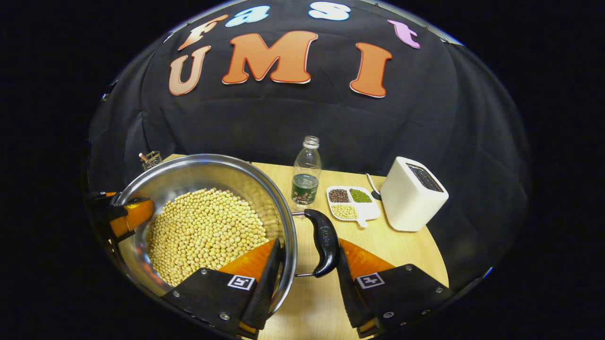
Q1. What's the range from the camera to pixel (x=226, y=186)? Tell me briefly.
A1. In camera coordinates, pixel (x=226, y=186) has a depth of 20.7 cm.

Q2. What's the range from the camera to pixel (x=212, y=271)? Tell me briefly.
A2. In camera coordinates, pixel (x=212, y=271) has a depth of 6.5 cm.

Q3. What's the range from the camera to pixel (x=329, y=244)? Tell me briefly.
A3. In camera coordinates, pixel (x=329, y=244) has a depth of 11.3 cm.

